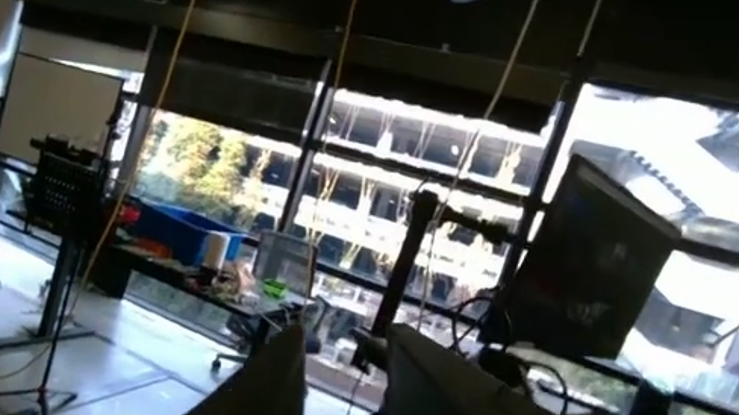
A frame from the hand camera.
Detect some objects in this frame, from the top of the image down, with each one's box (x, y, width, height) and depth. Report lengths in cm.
black monitor: [479, 154, 201, 205], 101.2 cm
blue plastic bin: [127, 201, 118, 66], 255.3 cm
paper roll: [203, 232, 27, 39], 255.0 cm
office chair: [212, 232, 120, 139], 331.3 cm
green object: [262, 280, 24, 20], 264.1 cm

